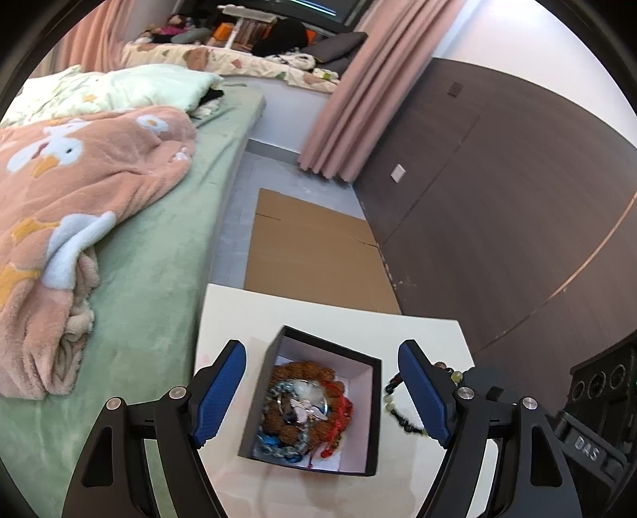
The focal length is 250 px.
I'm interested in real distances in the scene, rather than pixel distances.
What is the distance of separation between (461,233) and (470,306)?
283 millimetres

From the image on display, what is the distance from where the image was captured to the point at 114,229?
0.772 ft

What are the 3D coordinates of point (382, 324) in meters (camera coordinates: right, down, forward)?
(0.088, 0.067, 0.340)

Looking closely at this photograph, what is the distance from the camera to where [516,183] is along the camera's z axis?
1.953ft

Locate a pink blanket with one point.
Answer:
[72, 167]

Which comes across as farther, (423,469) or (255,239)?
(255,239)

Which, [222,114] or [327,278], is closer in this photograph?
[222,114]

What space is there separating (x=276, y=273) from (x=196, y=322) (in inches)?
26.29

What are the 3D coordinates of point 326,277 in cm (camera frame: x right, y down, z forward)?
(2.5, 0.2, 100.6)

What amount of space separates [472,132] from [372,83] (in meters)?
0.670

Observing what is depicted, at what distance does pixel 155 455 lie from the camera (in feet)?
0.424

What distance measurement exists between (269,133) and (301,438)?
1.647m

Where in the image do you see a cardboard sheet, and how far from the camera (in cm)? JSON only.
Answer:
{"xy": [315, 255], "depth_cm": 106.2}

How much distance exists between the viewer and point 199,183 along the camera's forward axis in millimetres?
372

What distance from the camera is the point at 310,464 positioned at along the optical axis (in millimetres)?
175

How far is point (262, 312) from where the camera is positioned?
270 millimetres

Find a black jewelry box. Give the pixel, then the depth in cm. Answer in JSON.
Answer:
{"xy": [368, 418], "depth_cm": 19.3}

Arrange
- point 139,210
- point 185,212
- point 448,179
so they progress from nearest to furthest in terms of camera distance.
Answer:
point 139,210 < point 185,212 < point 448,179

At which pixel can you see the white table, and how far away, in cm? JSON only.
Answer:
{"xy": [239, 315], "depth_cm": 25.4}

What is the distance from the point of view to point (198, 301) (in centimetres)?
25.9

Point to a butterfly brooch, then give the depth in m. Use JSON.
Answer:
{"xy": [305, 411], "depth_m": 0.187}

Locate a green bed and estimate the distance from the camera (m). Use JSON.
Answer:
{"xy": [131, 279], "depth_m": 0.216}

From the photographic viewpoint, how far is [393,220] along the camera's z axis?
4.027 ft
